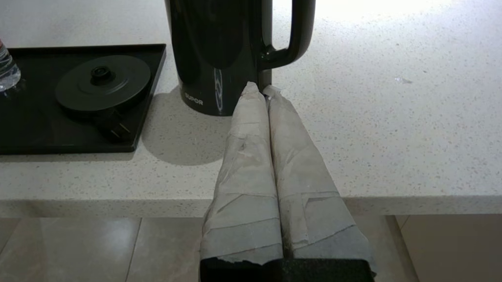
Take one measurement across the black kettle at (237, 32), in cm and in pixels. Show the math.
True size ≈ 16.4 cm
Endpoints: (171, 32), (311, 32)
Size in pixels = 311 − 171 = 140 px
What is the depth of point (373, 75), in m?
0.484
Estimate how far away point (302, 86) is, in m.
0.469
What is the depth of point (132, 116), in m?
0.423
